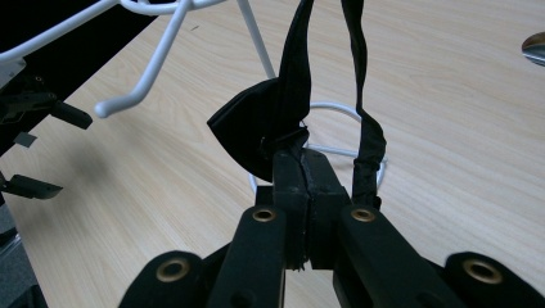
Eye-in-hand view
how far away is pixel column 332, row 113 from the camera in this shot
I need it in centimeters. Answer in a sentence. Pixel column 332, row 113 sits 30.5cm from the camera.
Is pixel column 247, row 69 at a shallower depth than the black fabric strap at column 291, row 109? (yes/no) no
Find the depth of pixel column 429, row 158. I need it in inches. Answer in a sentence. Pixel column 429, row 158 appears at a camera distance of 9.9in.
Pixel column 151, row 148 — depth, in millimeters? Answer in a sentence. Pixel column 151, row 148 is at a depth of 362mm.
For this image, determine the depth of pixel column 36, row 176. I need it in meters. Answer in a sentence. The depth of pixel column 36, row 176 is 0.403m.
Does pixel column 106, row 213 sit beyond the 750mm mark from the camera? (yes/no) no
